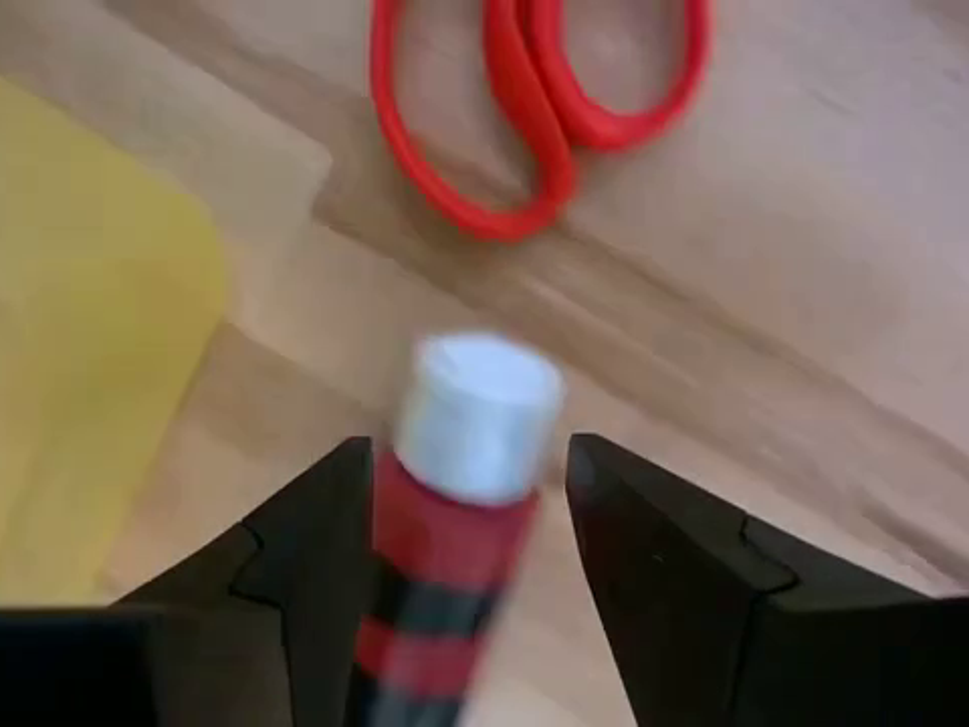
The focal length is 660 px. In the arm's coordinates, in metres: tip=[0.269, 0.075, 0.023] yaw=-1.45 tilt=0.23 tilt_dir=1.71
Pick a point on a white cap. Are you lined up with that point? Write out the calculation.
White cap: pixel (477, 412)
Spot straight below the gripper: (498, 424)
Gap right in the picture ≈ -0.004 m
Gap up in the picture ≈ 0.002 m
Picture right, in the arm's axes = (cos(yaw), sin(yaw)) = (cos(-1.45), sin(-1.45)) = (0.121, -0.993)
Picture up, in the arm's axes = (-sin(yaw), cos(yaw)) = (0.993, 0.121)
Move = gap right · picture right + gap up · picture up = -0.004 · (0.121, -0.993) + 0.002 · (0.993, 0.121) = (0.002, 0.004) m
New position = tip + move = (0.269, 0.075) + (0.002, 0.004) = (0.271, 0.079) m
Length of the move = √(0.002² + 0.004²) = 0.004 m
Lined up (within 0.02 m)? 0.004 < 0.02, so yes
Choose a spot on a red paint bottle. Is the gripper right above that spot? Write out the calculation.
Red paint bottle: pixel (437, 566)
Spot straight below the gripper: (498, 424)
Gap right in the picture ≈ -0.010 m
Gap up in the picture ≈ -0.029 m
Picture right, in the arm's axes = (cos(yaw), sin(yaw)) = (cos(-1.45), sin(-1.45)) = (0.121, -0.993)
Picture up, in the arm's axes = (-sin(yaw), cos(yaw)) = (0.993, 0.121)
Move = gap right · picture right + gap up · picture up = -0.010 · (0.121, -0.993) + (-0.029) · (0.993, 0.121) = (-0.030, 0.006) m
New position = tip + move = (0.269, 0.075) + (-0.030, 0.006) = (0.239, 0.081) m
Length of the move = √((-0.030)² + 0.006²) = 0.031 m
Lined up (within 0.02 m)? 0.031 ≥ 0.02, so no
